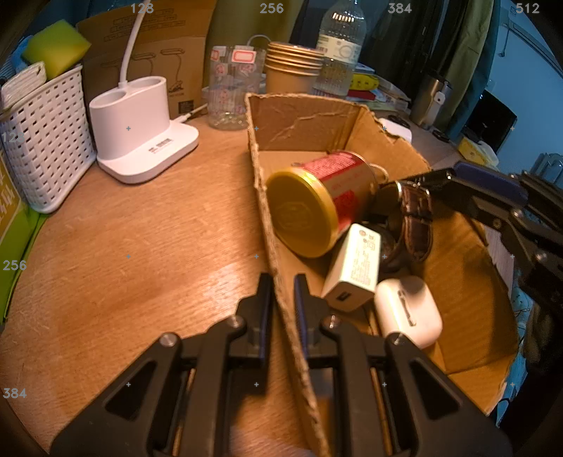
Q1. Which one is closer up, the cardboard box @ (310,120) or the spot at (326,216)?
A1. the spot at (326,216)

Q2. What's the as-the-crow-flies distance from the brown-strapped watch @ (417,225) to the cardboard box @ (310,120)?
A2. 6.0 inches

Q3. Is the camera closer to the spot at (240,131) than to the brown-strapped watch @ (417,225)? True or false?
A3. false

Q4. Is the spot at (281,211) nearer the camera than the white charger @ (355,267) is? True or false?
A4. false

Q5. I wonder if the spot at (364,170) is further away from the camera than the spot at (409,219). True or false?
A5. true

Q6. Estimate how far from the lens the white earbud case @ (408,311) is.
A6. 4.1 inches

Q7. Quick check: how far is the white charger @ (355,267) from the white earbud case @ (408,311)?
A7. 1.9 inches

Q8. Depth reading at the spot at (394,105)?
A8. 18.6 inches

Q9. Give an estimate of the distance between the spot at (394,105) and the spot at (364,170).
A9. 20.9 inches

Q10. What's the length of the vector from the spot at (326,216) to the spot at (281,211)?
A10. 1.3 inches

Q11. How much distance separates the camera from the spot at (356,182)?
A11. 4.8 inches

